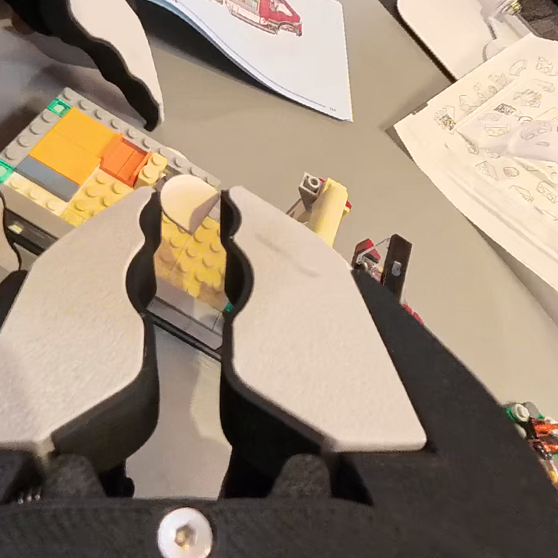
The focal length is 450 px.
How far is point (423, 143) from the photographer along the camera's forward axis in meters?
0.317

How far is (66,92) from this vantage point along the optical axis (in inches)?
6.87

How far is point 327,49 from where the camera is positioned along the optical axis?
31.7 cm

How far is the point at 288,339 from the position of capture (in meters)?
0.083

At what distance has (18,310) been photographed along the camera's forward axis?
0.078m

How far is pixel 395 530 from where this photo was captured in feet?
0.190

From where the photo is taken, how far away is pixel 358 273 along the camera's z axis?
9.9cm

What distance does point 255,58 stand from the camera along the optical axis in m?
0.266

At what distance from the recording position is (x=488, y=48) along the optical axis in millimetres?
409
